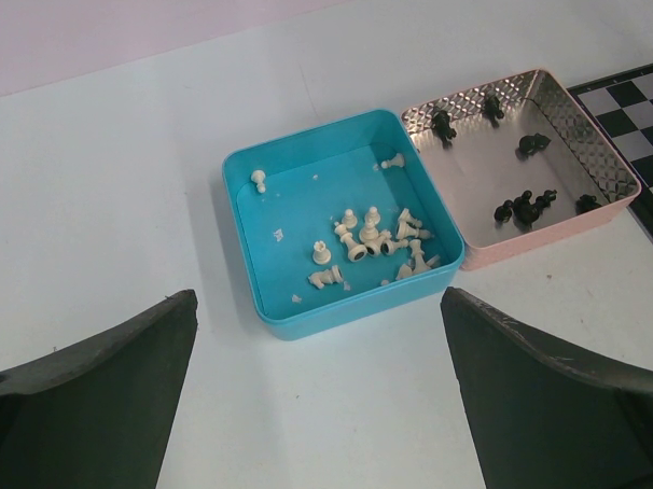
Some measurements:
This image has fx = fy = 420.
Q: I'd like the distance from the camera to the surface at [386, 318].
A: around 0.387 m
Q: what depth is the surface at [541, 419] at
A: around 0.083 m
Q: Would the surface at [338, 3] be more than 0.26 m from the camera in this shot? Answer yes or no.
A: yes
Q: Work out how far the surface at [65, 19] is from the camera's viewpoint.
A: around 0.503 m
Q: depth from camera for the surface at [570, 348]
A: around 0.092 m
Q: Find the depth of the surface at [522, 337].
A: around 0.098 m
